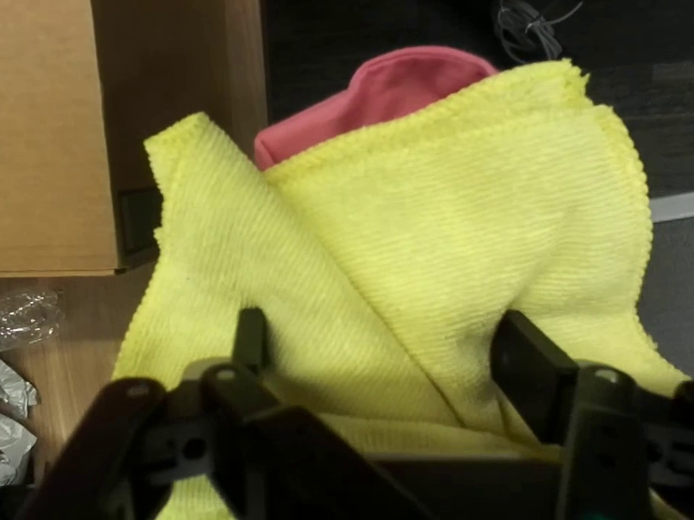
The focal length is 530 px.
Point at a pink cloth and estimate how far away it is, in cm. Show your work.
Pixel: (414, 74)
Endpoints: (256, 138), (473, 54)
Span in the image = √((473 - 256)² + (138 - 54)²) = 233 px
True span ≈ 7.2 cm
Depth = focal length · true span / span in the image = 530 · 7.2 / 233 = 16.4 cm
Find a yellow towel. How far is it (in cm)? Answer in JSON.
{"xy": [463, 214], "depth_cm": 15.0}
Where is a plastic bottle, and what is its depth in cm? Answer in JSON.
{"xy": [3, 323], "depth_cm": 62.2}
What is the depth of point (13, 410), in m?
0.66
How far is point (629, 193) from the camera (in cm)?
14.7
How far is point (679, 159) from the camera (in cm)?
110.8
